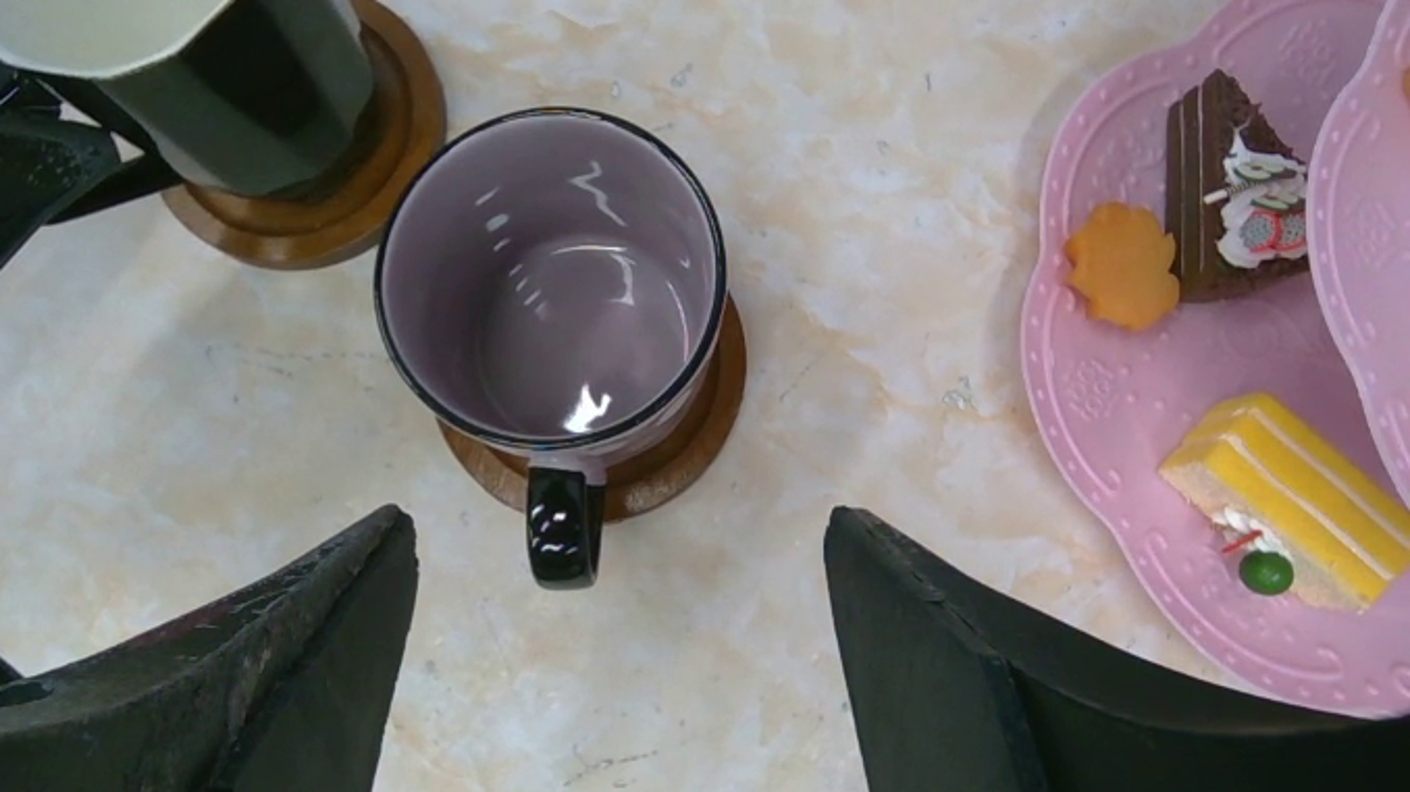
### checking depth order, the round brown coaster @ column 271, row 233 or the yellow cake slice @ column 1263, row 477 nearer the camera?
yellow cake slice

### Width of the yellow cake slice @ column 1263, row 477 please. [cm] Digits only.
3.7

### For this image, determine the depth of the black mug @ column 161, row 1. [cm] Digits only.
21.4

